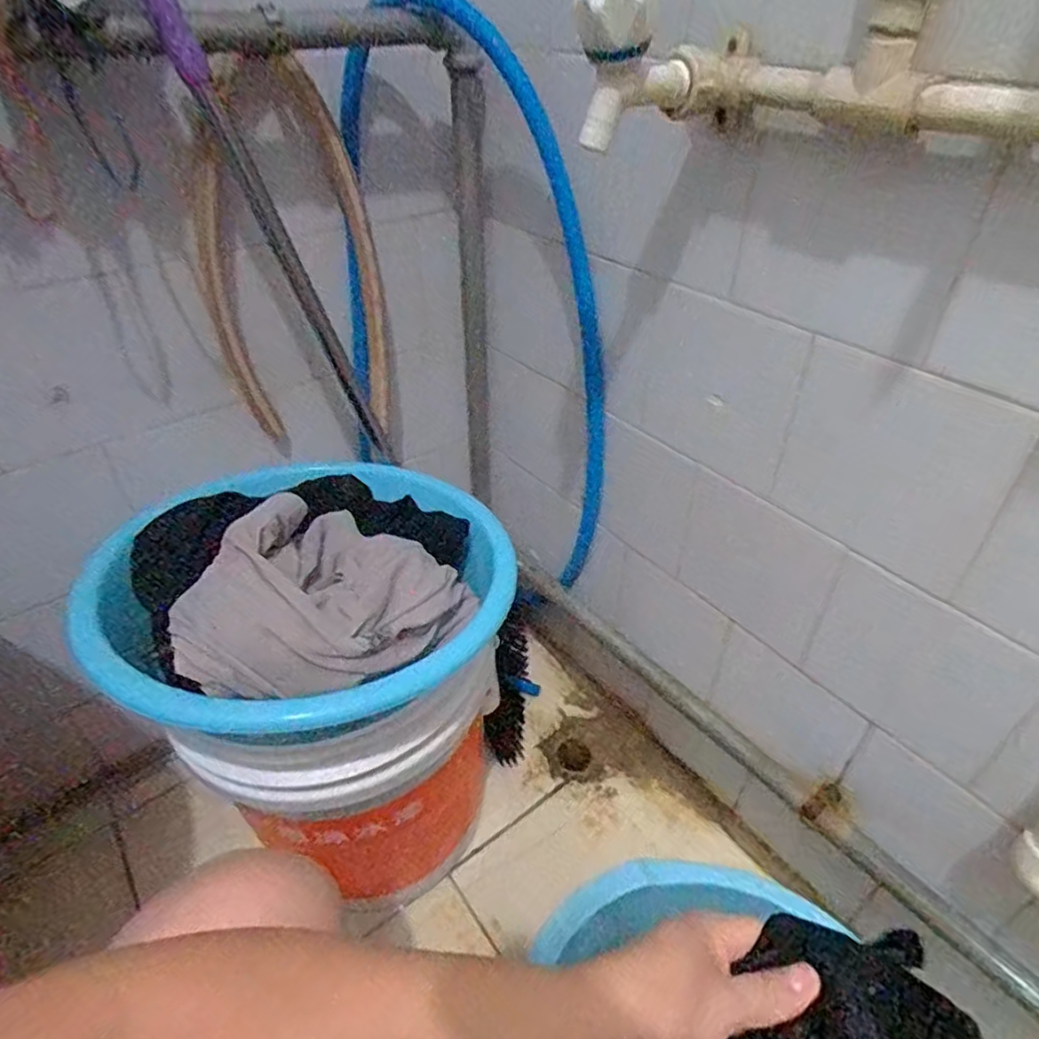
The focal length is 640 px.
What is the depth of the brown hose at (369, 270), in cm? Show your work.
Edges: (213, 57), (284, 440)
Physical size ≈ 38.2 cm
Size in the image = sqrt((284 - 213)^2 + (440 - 57)^2) = 390 px
Depth = focal length * physical size / size in the image = 640 * 38.2 / 390 = 62.7 cm
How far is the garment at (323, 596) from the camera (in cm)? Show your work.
Edges: (171, 606), (478, 606)
Physical size ≈ 22.3 cm
Size in the image = 478 - 171 = 307 px
Depth = focal length * physical size / size in the image = 640 * 22.3 / 307 = 46.5 cm
